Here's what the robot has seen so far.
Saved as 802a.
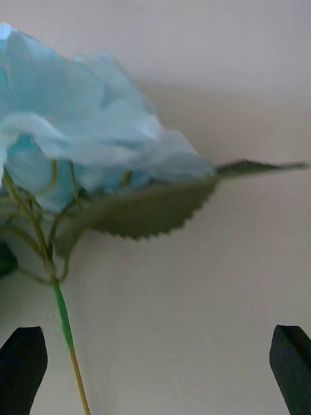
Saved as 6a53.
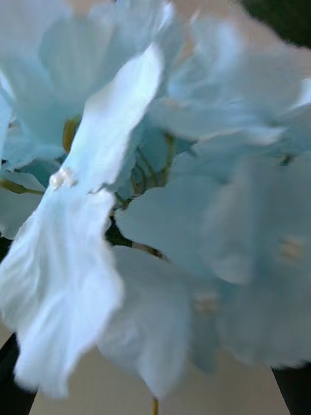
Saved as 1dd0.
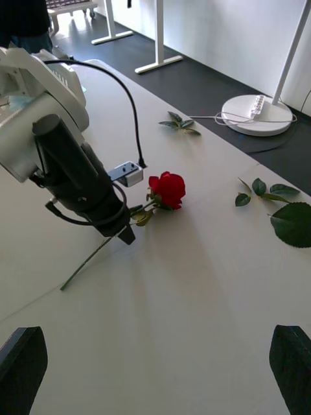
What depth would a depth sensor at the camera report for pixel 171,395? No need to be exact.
about 14 in
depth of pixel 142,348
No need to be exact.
about 15 in
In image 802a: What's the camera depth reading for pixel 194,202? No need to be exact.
about 5 in
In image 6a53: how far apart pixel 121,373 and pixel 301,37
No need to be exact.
about 9 in
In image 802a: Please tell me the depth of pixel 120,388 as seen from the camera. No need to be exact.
about 6 in
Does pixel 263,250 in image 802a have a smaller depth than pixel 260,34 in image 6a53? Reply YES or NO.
YES
